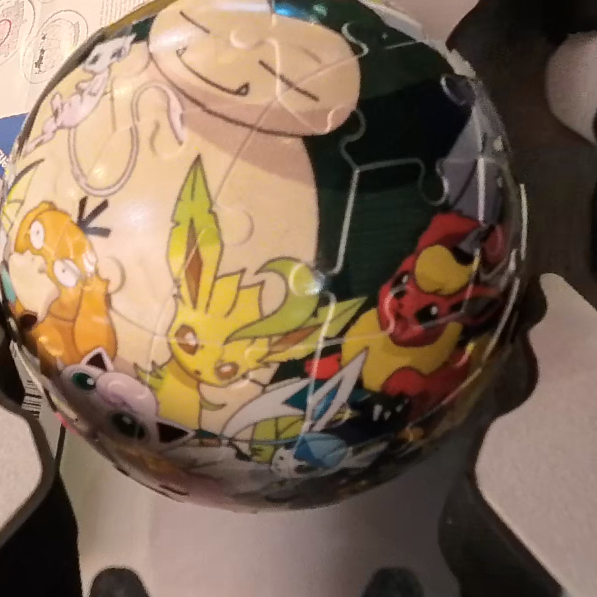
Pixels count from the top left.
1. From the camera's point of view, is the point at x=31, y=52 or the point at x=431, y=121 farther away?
The point at x=31, y=52.
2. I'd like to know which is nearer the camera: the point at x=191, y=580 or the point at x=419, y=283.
The point at x=419, y=283.
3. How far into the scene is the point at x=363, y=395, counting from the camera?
3.6 inches.
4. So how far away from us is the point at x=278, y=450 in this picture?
3.6 inches.
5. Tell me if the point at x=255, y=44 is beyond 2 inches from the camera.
Yes.
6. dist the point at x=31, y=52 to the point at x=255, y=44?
12.0 inches.
